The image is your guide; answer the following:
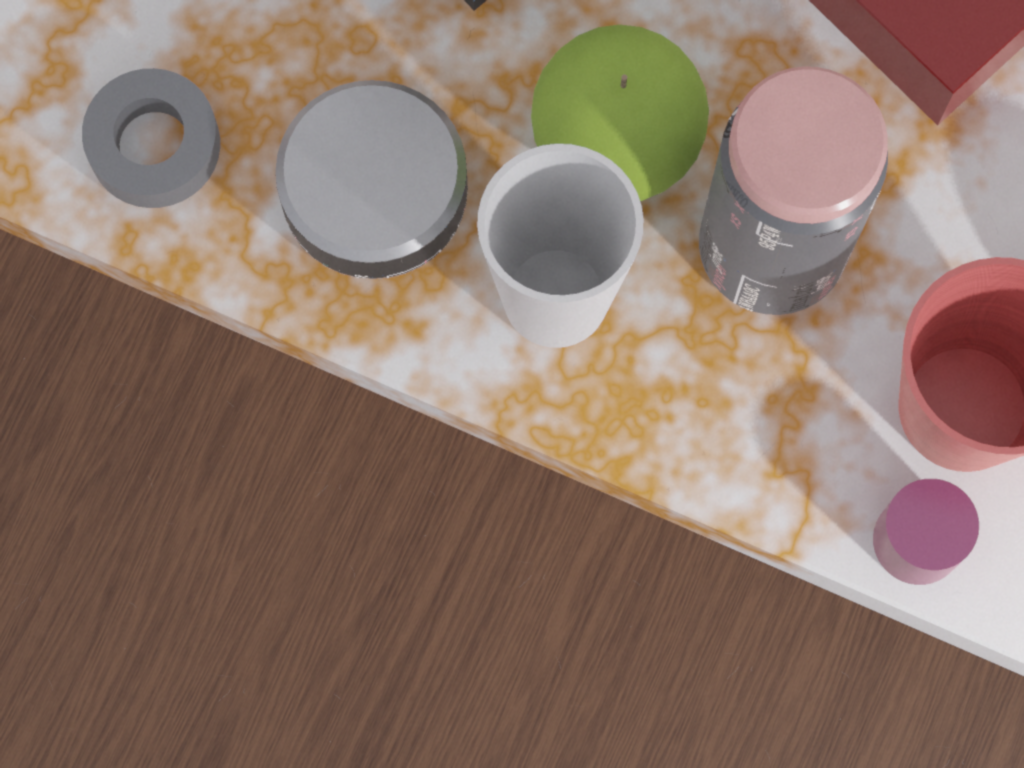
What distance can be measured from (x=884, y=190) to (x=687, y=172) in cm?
9.0

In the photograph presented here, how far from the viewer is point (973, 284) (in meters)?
1.05

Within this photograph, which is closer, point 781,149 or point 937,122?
point 781,149

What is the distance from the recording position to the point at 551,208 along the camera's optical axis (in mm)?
1083

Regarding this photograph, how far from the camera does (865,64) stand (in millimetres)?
1154

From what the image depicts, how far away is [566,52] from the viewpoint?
109.2 cm

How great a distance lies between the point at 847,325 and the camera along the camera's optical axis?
44.27 inches

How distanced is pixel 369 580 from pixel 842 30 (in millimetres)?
722

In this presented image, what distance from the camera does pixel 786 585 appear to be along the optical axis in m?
1.76

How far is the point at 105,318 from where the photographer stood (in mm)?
1804

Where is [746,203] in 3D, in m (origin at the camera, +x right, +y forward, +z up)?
(0.094, 1.002, 0.072)

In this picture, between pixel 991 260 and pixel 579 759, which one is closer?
pixel 991 260

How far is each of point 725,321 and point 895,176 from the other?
0.10m

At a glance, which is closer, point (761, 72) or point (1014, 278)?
point (1014, 278)

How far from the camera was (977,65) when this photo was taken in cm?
110.8

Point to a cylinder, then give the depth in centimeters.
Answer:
[926,531], 106.2 centimeters

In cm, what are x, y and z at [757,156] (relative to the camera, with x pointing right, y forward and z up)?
(9.7, 98.8, 9.0)

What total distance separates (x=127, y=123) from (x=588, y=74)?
220mm
